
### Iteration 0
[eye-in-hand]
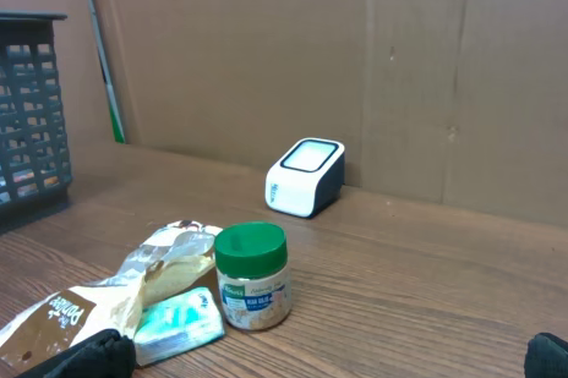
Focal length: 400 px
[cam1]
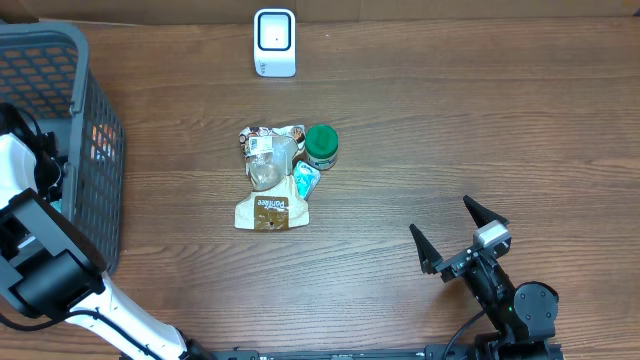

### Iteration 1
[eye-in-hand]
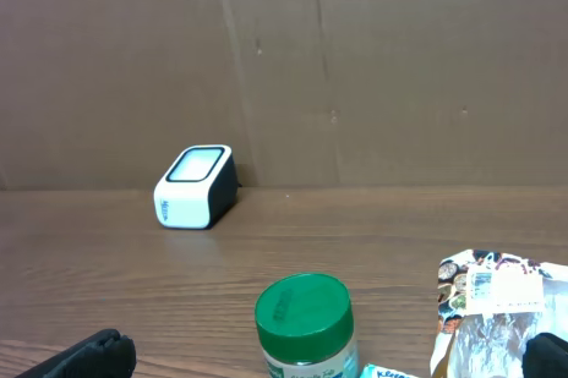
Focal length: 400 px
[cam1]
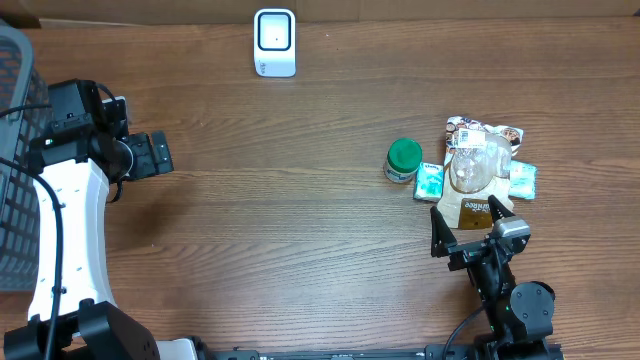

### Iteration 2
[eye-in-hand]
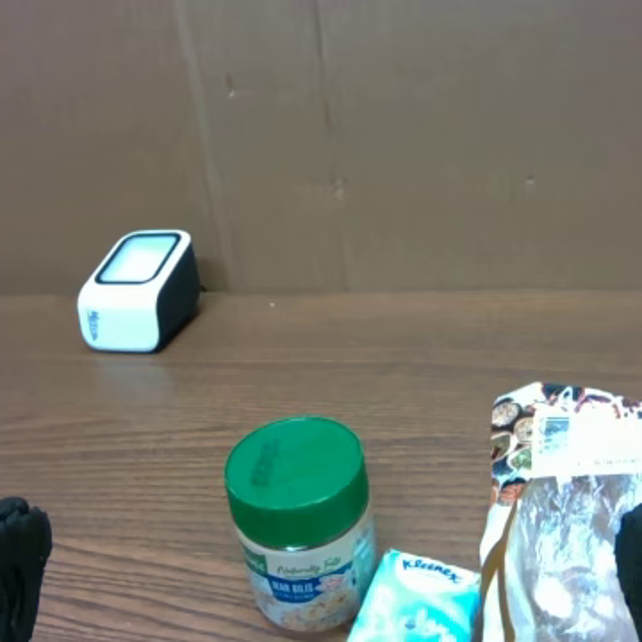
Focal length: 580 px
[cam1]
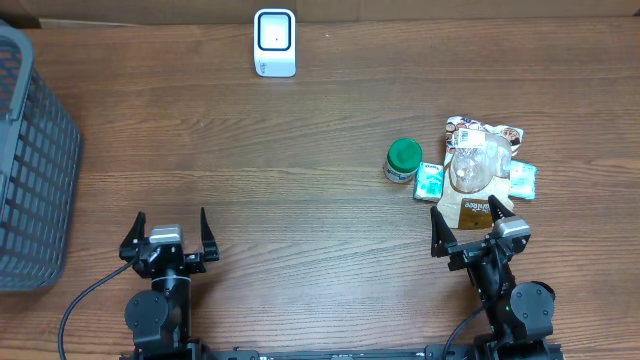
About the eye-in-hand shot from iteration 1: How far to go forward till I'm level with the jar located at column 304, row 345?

11.6 centimetres

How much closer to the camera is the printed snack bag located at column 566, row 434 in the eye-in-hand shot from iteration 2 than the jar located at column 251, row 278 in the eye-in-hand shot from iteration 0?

7.3 centimetres

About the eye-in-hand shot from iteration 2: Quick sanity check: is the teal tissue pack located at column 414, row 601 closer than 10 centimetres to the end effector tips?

No

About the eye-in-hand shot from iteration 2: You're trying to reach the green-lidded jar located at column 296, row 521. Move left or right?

Left

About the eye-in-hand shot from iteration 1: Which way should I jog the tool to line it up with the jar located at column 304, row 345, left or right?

Left

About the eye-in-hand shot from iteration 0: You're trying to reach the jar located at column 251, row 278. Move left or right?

Left

